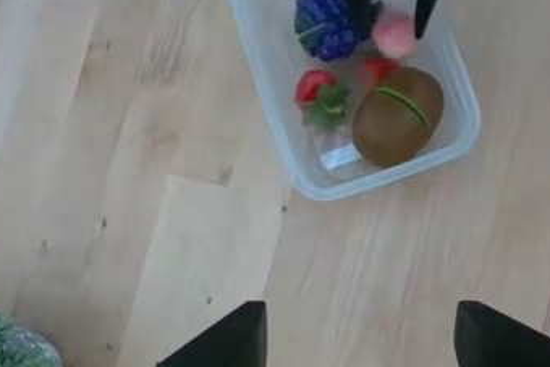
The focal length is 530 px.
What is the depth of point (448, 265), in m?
0.35
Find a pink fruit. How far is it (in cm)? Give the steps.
Pixel: (395, 34)
Edges: (393, 10), (393, 59)
Size in the image = 59 − 10 = 49 px
Actual size ≈ 3.0 cm
Distance from the camera = focal length × actual size / size in the image = 530 × 3.0 / 49 = 32.4 cm
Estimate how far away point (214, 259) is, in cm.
37.8
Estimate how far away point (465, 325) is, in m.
0.10
